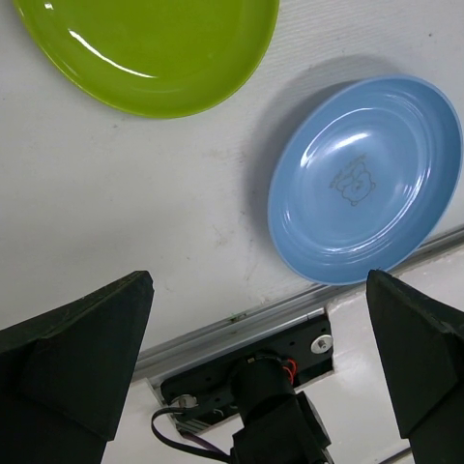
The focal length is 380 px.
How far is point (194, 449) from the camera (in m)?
0.37
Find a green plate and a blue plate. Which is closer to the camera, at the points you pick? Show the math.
Green plate: pixel (153, 48), depth ≈ 23.7 cm
Blue plate: pixel (365, 179), depth ≈ 35.2 cm
Depths: 23.7 < 35.2
Closer to the camera: green plate
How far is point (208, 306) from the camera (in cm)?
36.6
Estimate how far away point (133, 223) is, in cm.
29.6
